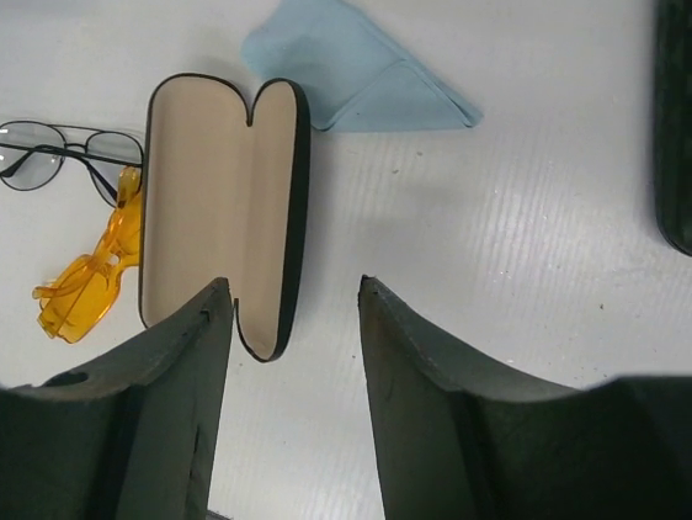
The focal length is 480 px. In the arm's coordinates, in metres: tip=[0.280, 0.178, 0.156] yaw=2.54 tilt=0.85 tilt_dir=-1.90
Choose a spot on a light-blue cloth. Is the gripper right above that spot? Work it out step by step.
Light-blue cloth: pixel (365, 85)
Spot straight below the gripper: (370, 243)
Error right in the picture ~ -0.003 m
Error up in the picture ~ 0.093 m
Picture right, in the arm's axes = (cos(yaw), sin(yaw)) = (cos(2.54), sin(2.54)) = (-0.824, 0.566)
Picture up, in the arm's axes = (-sin(yaw), cos(yaw)) = (-0.566, -0.824)
Move = error right * picture right + error up * picture up = -0.003 * (-0.824, 0.566) + 0.093 * (-0.566, -0.824) = (-0.050, -0.078) m
Goal = tip + move = (0.280, 0.178) + (-0.050, -0.078) = (0.230, 0.100) m
Distance to move = sqrt((-0.050)**2 + (-0.078)**2) = 0.093 m
Lined up (within 0.02 m)? 0.093 >= 0.02, so no
